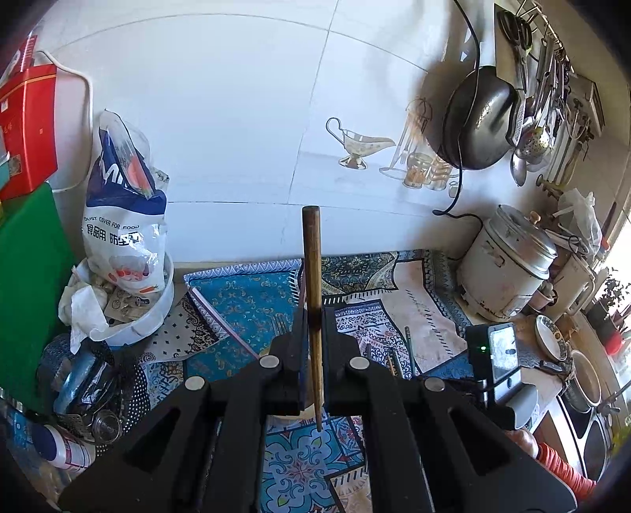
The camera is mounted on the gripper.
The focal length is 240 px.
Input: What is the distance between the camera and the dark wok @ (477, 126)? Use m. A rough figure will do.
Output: 0.31 m
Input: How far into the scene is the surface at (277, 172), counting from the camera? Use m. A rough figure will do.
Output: 0.36 m
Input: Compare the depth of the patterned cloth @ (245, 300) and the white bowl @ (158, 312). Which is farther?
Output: the patterned cloth
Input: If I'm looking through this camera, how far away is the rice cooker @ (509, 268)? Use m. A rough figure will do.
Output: 0.45 m
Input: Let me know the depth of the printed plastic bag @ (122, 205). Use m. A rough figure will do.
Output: 0.21 m
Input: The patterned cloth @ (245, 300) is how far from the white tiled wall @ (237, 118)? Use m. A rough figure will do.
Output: 0.32 m
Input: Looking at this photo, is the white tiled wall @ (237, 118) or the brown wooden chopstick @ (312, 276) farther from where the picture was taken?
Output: the white tiled wall
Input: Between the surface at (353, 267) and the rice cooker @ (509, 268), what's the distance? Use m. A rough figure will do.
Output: 0.39 m
